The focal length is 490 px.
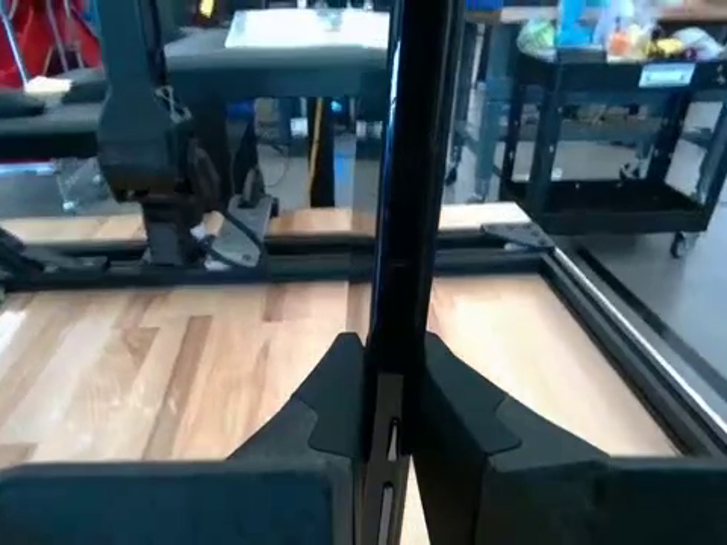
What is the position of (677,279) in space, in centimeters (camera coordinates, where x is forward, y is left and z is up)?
(205.1, -128.4, -2.8)

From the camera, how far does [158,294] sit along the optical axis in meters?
0.464

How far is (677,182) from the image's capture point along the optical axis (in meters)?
2.492

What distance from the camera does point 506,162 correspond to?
7.836 feet

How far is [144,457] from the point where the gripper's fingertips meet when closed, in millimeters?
256

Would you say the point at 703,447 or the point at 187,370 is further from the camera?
the point at 187,370

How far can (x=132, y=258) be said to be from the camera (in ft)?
1.609

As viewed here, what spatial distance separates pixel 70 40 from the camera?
244.3 cm

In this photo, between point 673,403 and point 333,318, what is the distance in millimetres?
257

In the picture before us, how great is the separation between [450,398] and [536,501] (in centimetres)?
2.7

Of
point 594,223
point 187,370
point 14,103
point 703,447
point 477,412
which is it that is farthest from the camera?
point 594,223

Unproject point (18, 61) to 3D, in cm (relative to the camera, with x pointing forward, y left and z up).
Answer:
(209.9, 153.7, 94.2)

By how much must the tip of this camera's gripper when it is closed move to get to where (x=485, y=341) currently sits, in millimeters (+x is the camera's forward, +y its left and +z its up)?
(300, -94, -38)

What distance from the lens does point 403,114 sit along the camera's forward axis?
0.076 m

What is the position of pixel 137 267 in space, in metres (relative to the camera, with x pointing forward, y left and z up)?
(0.474, 0.224, 0.005)

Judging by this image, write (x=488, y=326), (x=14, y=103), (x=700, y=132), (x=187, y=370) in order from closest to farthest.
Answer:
(x=187, y=370) < (x=488, y=326) < (x=14, y=103) < (x=700, y=132)

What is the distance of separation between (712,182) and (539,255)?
6.962ft

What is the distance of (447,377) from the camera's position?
0.268ft

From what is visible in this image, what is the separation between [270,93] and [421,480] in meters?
0.712

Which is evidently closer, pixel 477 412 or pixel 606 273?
pixel 477 412

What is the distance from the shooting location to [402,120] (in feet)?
0.252

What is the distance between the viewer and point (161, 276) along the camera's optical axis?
1.540 feet

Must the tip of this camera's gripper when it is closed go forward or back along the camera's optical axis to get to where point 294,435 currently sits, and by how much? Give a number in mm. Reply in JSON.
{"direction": "back", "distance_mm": 48}

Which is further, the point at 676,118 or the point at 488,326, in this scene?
the point at 676,118

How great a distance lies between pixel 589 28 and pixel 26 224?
6.766ft

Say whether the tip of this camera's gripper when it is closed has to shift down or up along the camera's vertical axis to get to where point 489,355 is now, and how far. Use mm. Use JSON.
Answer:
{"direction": "down", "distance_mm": 47}

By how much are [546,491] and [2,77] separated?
2758 mm
